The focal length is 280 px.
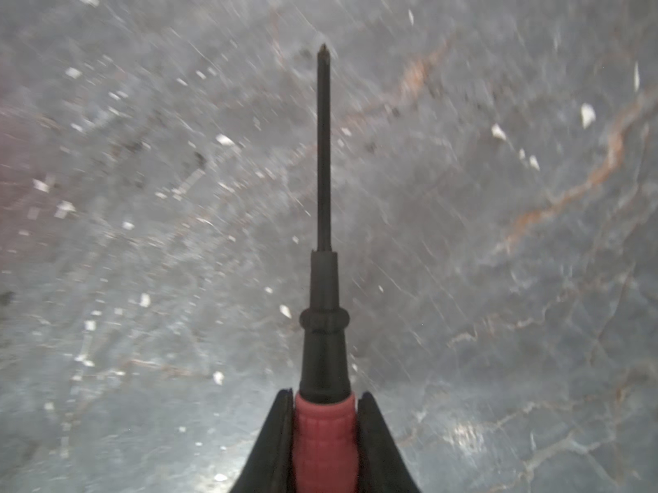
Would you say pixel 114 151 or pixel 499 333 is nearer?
pixel 499 333

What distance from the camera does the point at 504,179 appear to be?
149 mm

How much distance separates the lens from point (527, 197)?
147 millimetres

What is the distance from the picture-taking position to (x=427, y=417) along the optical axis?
140 mm

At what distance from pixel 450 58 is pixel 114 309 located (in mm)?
241

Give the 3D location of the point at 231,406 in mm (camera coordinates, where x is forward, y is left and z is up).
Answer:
(151, 53, -82)

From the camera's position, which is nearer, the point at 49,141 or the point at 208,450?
the point at 208,450

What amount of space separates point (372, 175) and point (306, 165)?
0.04 metres

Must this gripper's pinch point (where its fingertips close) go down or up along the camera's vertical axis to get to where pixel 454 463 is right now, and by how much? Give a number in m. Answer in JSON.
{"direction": "down", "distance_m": 0.051}

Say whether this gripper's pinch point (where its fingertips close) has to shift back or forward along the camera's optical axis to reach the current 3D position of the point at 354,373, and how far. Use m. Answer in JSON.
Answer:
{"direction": "forward", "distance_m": 0.052}

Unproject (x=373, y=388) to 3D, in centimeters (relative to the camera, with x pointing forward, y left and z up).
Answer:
(14.5, -2.3, -7.0)

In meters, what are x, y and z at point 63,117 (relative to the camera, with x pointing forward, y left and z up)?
(0.184, 0.176, 0.080)

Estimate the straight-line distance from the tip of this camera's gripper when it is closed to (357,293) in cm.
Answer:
6.4

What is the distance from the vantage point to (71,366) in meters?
0.16

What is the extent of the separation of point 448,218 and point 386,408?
0.10 metres

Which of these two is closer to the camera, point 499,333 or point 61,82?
point 499,333

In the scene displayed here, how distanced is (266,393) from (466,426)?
10.4cm

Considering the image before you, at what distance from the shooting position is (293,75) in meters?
0.17

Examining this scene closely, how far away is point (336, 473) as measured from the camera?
7.2 cm

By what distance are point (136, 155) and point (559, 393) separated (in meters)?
0.27

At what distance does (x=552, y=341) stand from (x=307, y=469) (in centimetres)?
13.6

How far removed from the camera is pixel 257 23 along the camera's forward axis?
176 mm

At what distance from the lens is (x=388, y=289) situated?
149mm

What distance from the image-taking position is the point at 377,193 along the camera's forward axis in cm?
15.6

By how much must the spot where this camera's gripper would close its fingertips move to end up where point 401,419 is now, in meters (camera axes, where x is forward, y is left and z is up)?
(0.047, -0.037, -0.033)
